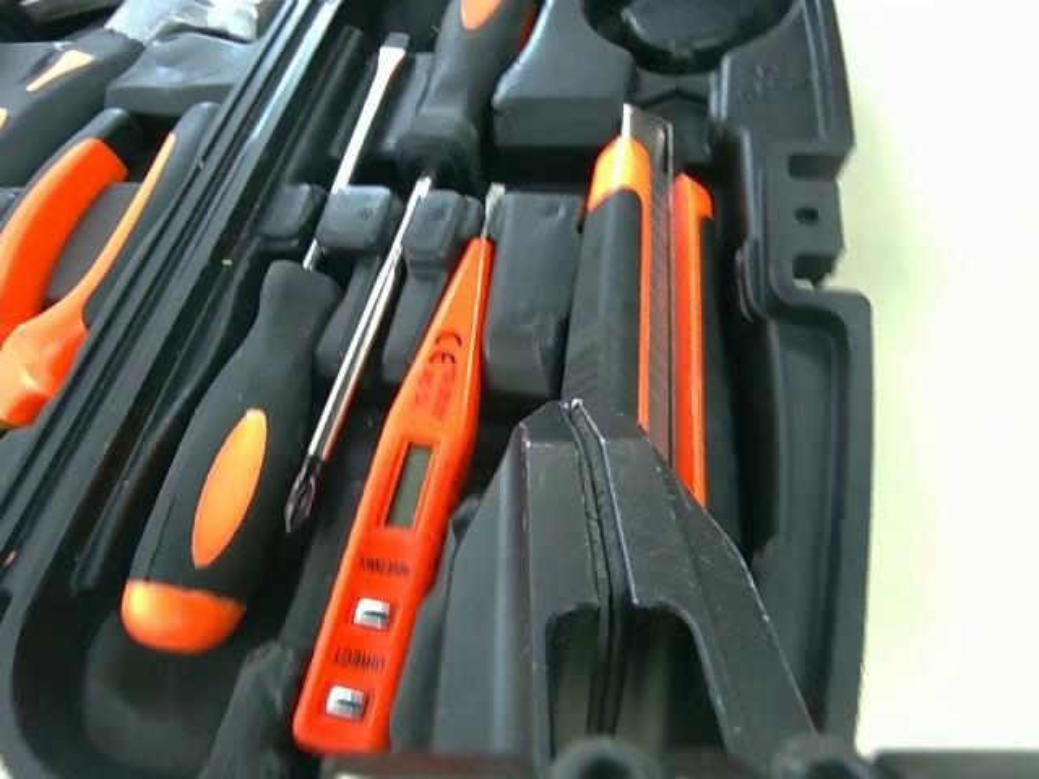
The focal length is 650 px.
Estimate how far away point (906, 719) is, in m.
0.112
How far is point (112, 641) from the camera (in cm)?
12.5
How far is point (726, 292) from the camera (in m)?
0.139
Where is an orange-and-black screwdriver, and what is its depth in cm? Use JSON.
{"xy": [419, 466], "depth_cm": 12.4}
